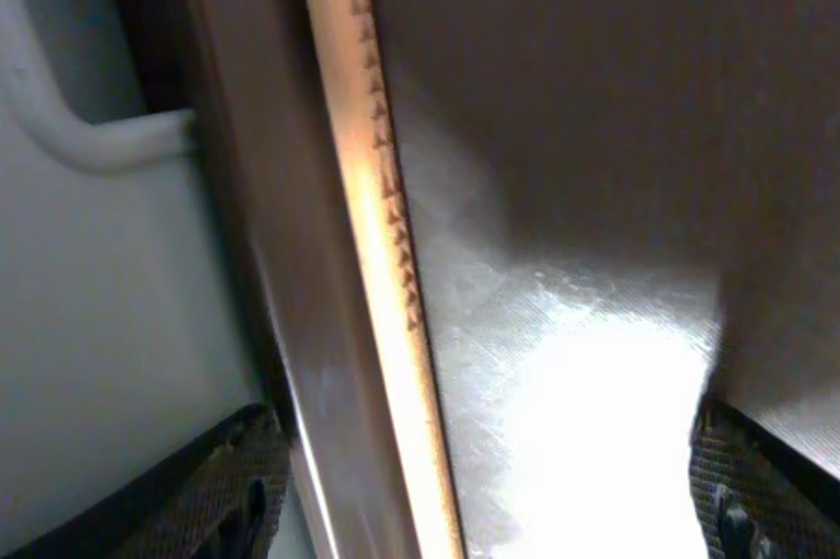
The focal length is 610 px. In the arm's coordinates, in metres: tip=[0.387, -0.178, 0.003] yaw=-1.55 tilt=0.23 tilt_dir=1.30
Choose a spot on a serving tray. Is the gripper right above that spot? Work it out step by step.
Serving tray: at (623, 169)
Going straight down, the gripper lands at: (484, 404)
Offset right in the picture ≈ 0.019 m
Offset up in the picture ≈ 0.044 m
Picture right, in the arm's axes = (cos(yaw), sin(yaw)) = (cos(-1.55), sin(-1.55)) = (0.021, -1.000)
Picture up, in the arm's axes = (-sin(yaw), cos(yaw)) = (1.000, 0.021)
Move = offset right × picture right + offset up × picture up = 0.019 × (0.021, -1.000) + 0.044 × (1.000, 0.021) = (0.044, -0.018) m
New position = tip + move = (0.387, -0.178) + (0.044, -0.018) = (0.431, -0.196) m
Length of the move = √(0.044² + (-0.018)²) = 0.048 m
Lined up (within 0.02 m)? 0.048 ≥ 0.02, so no
